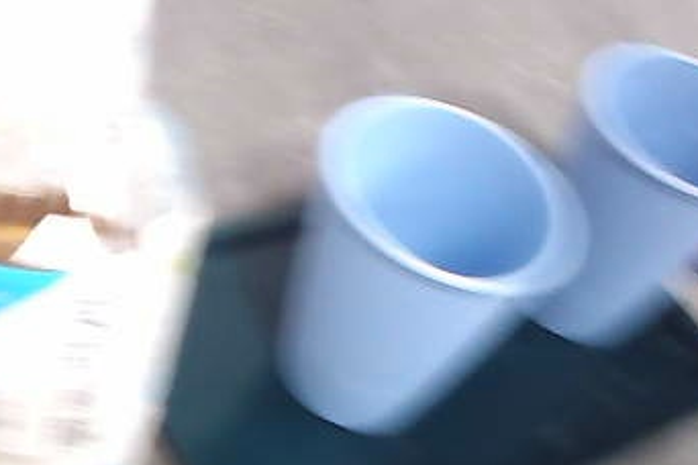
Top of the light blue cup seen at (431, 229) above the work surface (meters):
0.110
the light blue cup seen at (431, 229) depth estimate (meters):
0.356
